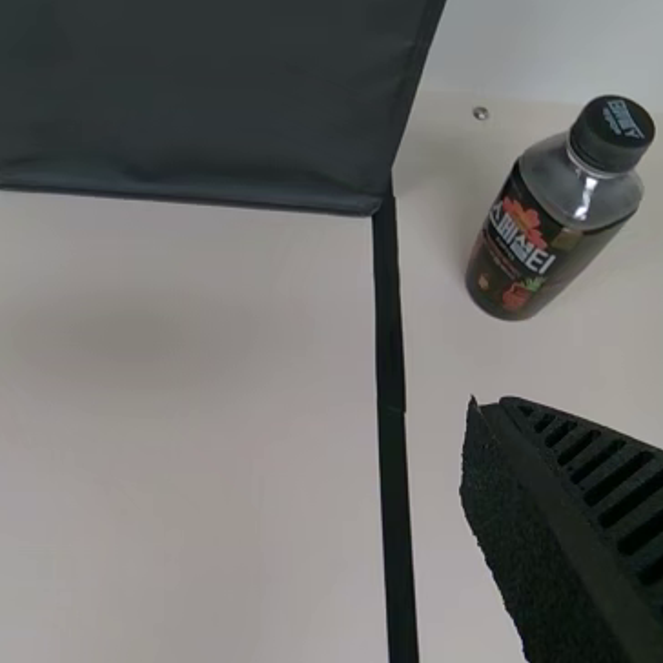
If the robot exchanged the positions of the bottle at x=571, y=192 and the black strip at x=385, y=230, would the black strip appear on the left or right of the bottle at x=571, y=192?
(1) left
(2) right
(2) right
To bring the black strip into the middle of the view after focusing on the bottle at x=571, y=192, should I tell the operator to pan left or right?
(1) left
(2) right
(1) left
